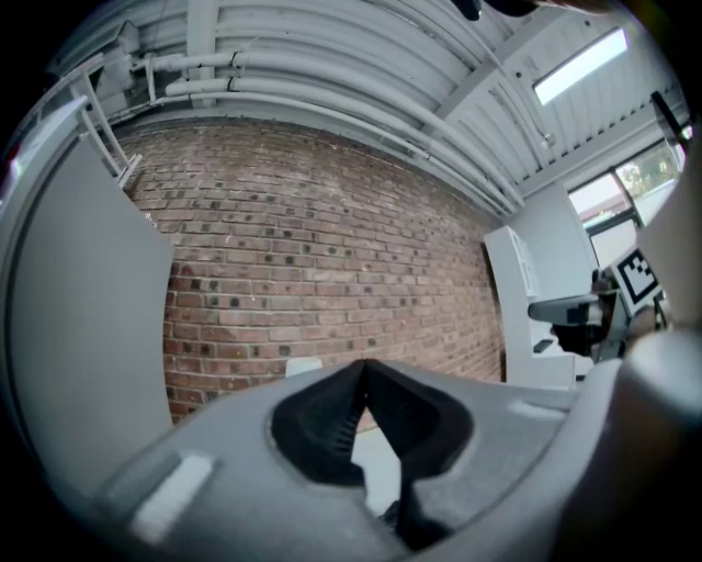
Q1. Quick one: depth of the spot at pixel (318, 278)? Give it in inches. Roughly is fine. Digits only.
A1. 27

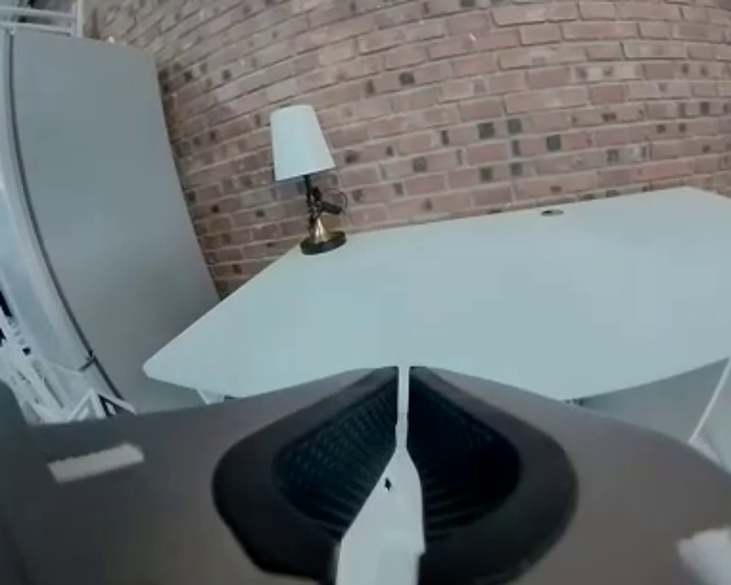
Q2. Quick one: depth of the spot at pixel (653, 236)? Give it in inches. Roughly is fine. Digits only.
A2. 15

